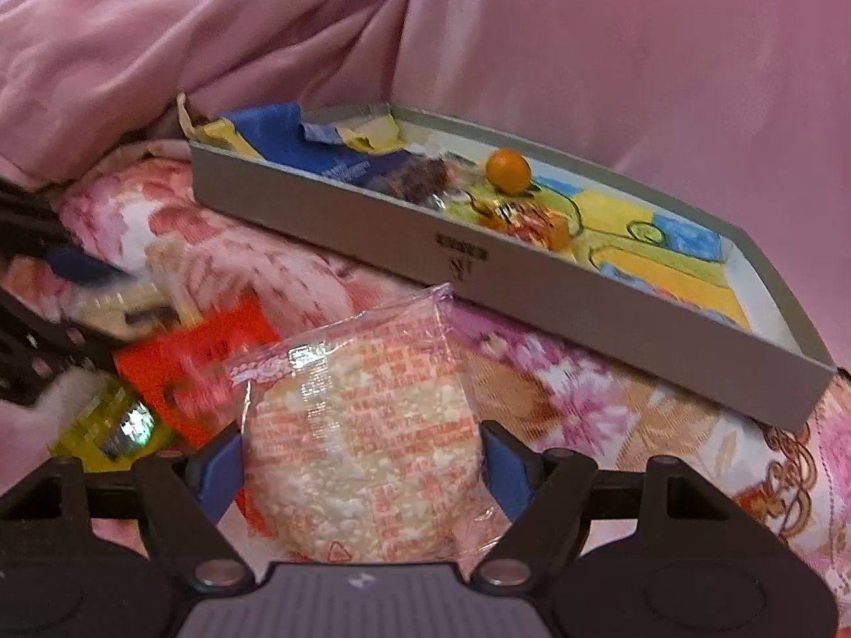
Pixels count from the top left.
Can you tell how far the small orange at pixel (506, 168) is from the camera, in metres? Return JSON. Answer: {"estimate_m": 0.327}
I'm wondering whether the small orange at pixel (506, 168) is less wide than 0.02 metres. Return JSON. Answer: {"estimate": false}
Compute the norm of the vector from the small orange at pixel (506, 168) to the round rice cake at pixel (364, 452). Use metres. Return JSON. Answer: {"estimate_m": 0.269}
